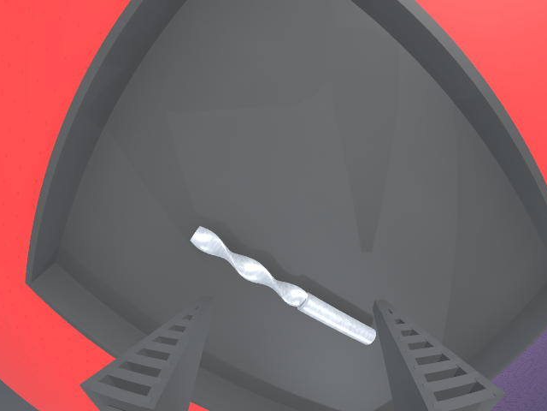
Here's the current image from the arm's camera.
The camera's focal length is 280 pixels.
The tray at (299,188) — depth, in cm?
10.5cm.
Which one is closer to the lens, point (115,318) or point (253,27), in this image?
Point (253,27).
I'd like the distance from the camera to point (287,217). I need it in cm.
10.9cm.
Point (297,53) further away than point (326,319)? Return a boolean.
False
Tell me how far into the scene point (92,50) sits, measured from the camera. I need it in cm.
9.3cm.
